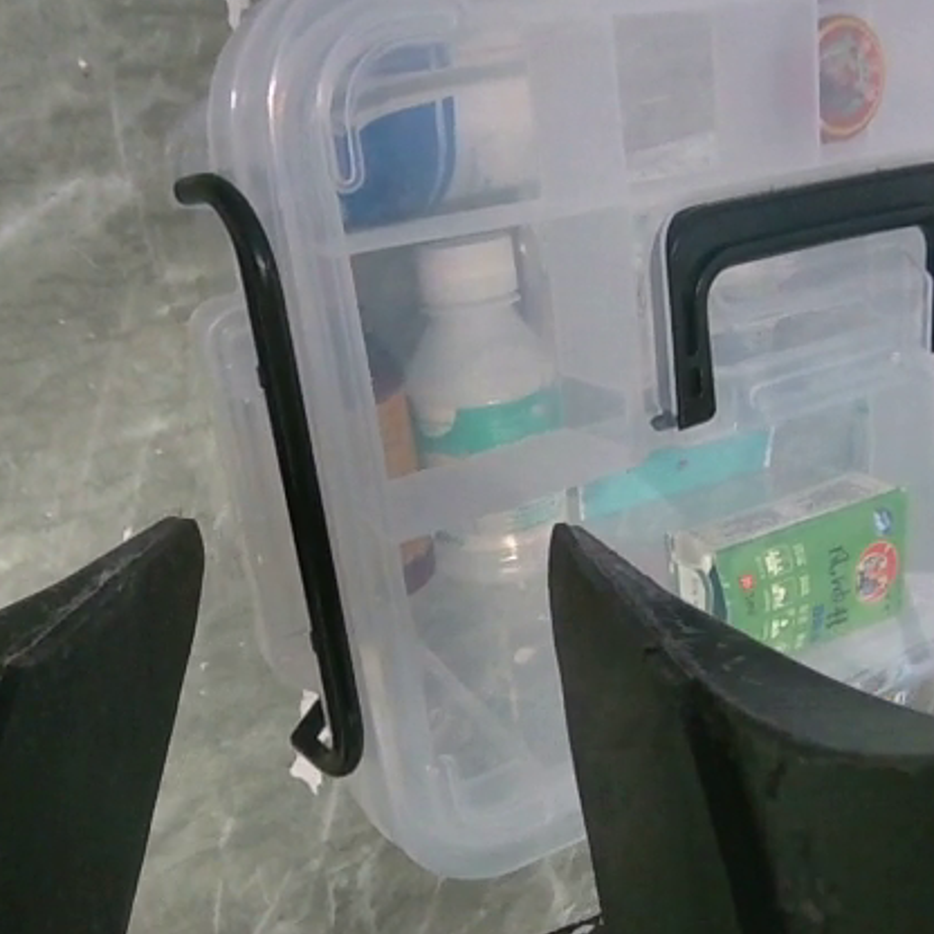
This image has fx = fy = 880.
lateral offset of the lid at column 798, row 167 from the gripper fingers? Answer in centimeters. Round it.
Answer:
Probably 7 cm right.
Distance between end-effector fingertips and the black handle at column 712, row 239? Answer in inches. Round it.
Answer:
Approximately 3 in.
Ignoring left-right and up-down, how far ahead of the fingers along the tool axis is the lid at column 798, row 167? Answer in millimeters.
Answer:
63 mm along the approach axis.
